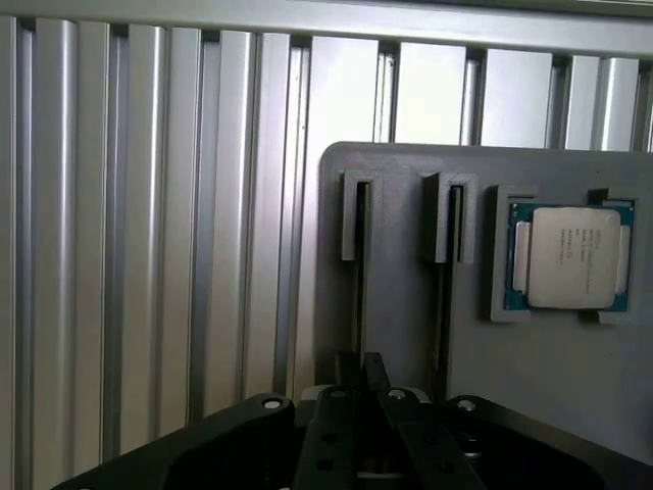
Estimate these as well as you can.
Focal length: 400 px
Can you tell how far the point at [589, 455] is from the camera? Reply in plain English. That's 7.9 cm.
What depth does the camera see the point at [540, 315] at? Reply in plain English. Around 17.8 cm.
Distance, the point at [109, 346] to the point at [80, 176]? Reply in plain English. It's about 7.8 cm.
Along the viewing direction, how far away is the point at [394, 227]? Reply in plain English. About 17.5 cm.
So how far away from us is the point at [132, 33] in this picture? Reply in plain English. Depth: 17.4 cm.
Please tell me the depth of the point at [80, 176] as seen from the camera. Reply in plain English. Roughly 17.8 cm from the viewpoint.
